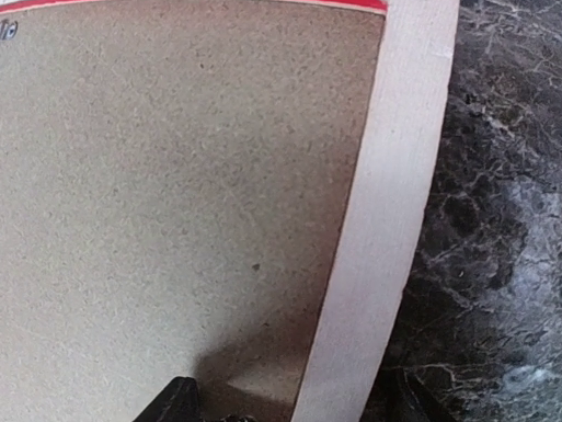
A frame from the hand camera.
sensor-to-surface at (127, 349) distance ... 10.3cm
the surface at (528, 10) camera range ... 8.0cm
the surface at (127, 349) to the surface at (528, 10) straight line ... 15.5cm
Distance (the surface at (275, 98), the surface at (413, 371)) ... 8.3cm
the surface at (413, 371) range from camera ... 9.4cm
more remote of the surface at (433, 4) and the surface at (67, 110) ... The surface at (67, 110)
